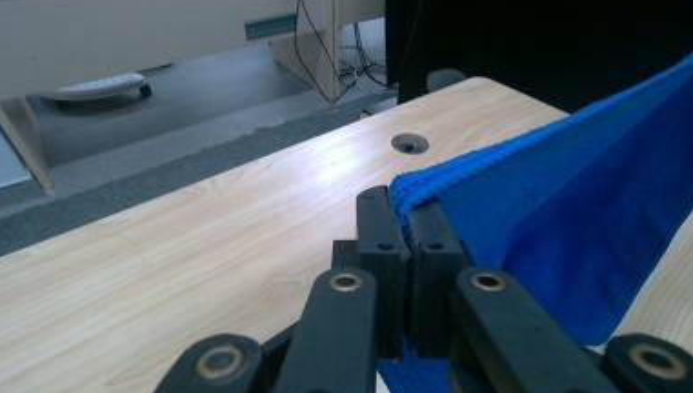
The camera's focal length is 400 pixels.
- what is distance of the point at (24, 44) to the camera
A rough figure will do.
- Roughly 44 inches.
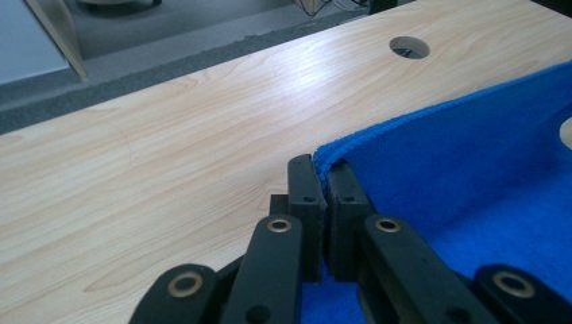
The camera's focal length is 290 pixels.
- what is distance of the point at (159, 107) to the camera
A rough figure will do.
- Roughly 12 inches.
